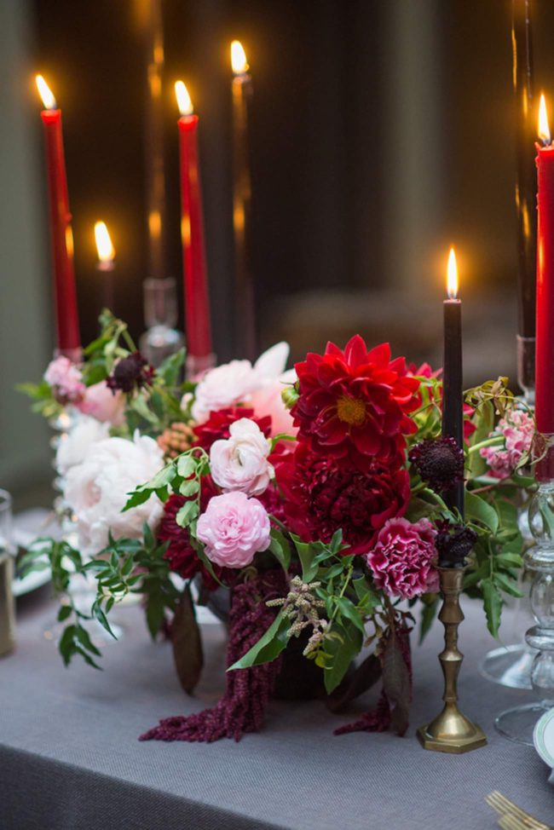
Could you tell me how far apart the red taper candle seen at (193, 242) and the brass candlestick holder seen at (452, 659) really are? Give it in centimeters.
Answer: 47.2 cm
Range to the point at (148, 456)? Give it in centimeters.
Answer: 136.4 cm
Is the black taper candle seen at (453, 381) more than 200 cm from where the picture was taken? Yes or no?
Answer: no
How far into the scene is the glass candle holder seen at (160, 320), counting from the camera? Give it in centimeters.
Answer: 177.8 cm
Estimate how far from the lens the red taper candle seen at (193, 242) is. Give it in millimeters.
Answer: 1506 mm
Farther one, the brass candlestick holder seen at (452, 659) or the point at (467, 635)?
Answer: the point at (467, 635)
